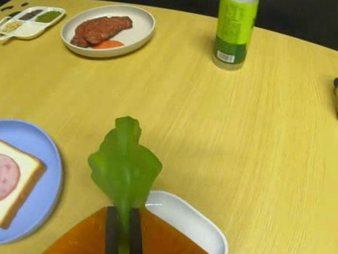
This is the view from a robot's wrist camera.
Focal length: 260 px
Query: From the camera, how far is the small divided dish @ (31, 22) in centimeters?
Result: 56.3 cm
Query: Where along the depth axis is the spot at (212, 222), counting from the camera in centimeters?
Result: 27.6 cm
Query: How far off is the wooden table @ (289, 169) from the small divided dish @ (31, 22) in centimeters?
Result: 67.6 cm
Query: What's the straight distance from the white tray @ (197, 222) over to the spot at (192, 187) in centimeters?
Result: 5.2 cm
